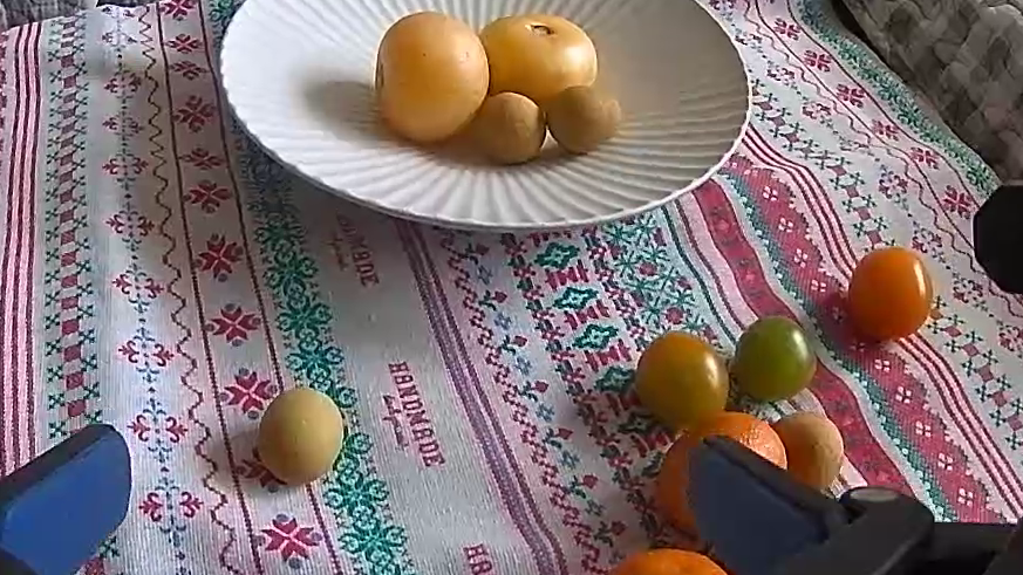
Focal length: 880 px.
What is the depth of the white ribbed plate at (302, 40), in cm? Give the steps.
Real size ≈ 20.9 cm
Opposite edges: (223, 47), (747, 108)
Size in pixels = √((747 - 223)² + (108 - 47)²) = 528 px
Distance from the camera = focal length × real size / size in pixels = 880 × 20.9 / 528 = 34.8 cm
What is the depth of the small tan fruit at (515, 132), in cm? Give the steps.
Real size ≈ 2.7 cm
Opposite edges: (479, 112), (542, 147)
Size in pixels = √((542 - 479)² + (147 - 112)²) = 72 px
Distance from the camera = focal length × real size / size in pixels = 880 × 2.7 / 72 = 33.0 cm
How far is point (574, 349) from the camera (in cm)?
28.9
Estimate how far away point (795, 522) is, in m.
0.10
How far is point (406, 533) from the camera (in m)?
0.24
